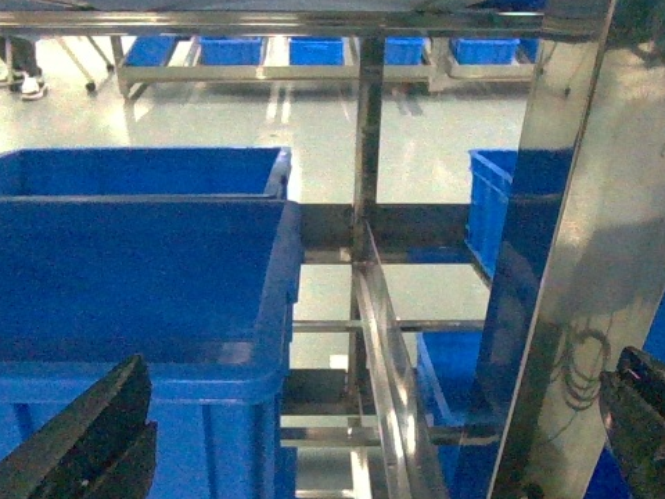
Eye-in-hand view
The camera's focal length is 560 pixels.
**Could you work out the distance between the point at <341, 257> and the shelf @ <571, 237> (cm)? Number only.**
80.1

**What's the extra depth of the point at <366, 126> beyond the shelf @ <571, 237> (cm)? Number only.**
74.0

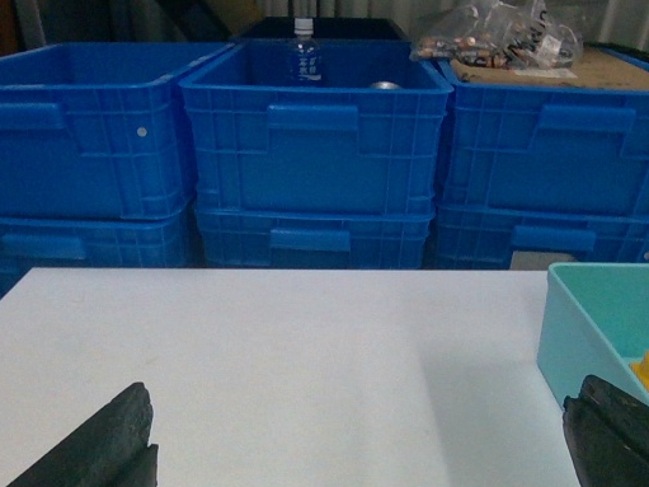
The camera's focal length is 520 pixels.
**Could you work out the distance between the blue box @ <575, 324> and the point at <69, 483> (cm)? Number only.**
39.5

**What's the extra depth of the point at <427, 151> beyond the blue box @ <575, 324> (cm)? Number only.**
23.4

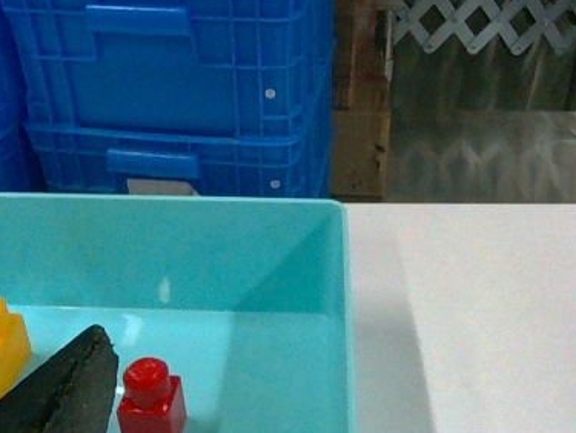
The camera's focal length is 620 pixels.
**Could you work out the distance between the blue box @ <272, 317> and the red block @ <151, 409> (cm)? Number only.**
14.4

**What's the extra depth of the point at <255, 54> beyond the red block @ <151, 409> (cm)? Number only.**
25.5

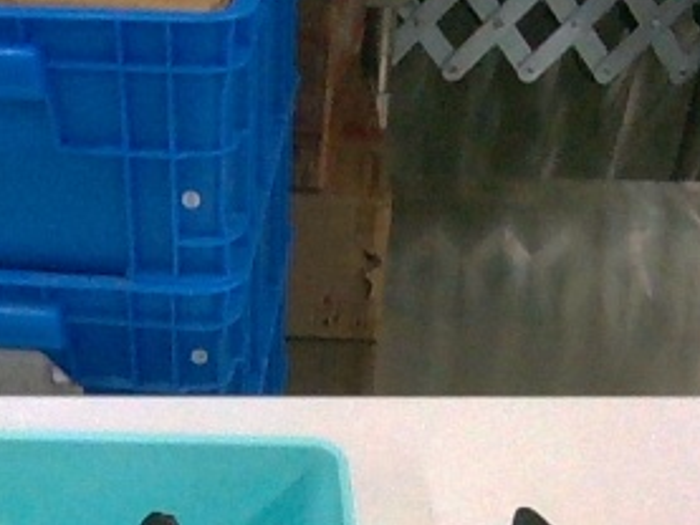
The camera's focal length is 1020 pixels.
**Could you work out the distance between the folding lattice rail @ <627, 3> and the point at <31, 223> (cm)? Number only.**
112.0

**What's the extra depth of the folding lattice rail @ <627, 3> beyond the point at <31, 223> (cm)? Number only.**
90.5

